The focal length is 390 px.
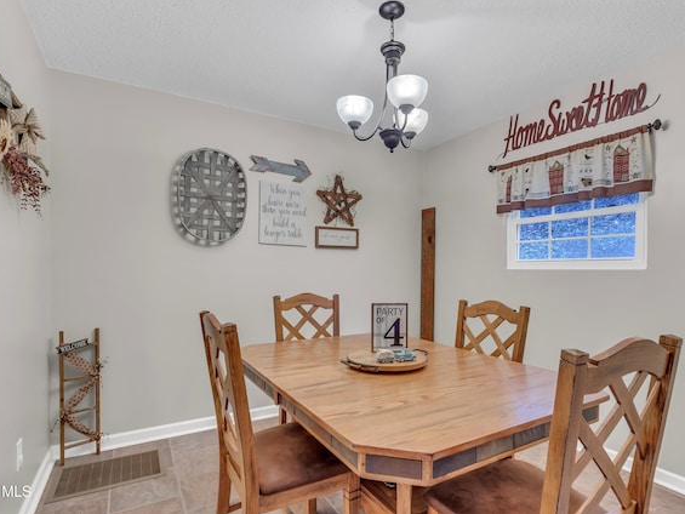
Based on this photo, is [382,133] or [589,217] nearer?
[382,133]

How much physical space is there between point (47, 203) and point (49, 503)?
5.42ft

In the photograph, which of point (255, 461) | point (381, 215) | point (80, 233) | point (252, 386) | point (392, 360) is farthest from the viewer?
point (381, 215)

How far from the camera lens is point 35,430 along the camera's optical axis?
2.13 m

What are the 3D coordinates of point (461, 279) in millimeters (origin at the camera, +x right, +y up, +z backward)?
(1080, -203, -3531)

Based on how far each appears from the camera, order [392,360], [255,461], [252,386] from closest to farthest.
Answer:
[255,461] → [392,360] → [252,386]

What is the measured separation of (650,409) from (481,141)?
2.79 m

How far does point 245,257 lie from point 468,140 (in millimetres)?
2197

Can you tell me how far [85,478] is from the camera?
225 centimetres

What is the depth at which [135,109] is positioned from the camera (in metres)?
2.73

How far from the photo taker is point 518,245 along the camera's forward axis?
3.09 m

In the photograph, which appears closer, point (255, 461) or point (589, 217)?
point (255, 461)

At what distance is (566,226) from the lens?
9.09 feet

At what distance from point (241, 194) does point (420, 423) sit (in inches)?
95.0

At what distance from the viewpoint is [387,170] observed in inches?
149

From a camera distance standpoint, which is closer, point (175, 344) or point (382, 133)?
point (382, 133)

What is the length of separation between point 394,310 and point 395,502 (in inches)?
31.9

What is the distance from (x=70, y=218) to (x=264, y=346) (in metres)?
1.54

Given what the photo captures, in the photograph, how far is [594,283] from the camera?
2515 millimetres

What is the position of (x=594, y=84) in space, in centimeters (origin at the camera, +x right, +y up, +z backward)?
(165, 113, -252)

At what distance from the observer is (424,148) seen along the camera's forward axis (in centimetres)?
396

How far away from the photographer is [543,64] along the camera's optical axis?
7.73 ft

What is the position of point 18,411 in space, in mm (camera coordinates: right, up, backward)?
(-1468, -702, -1836)
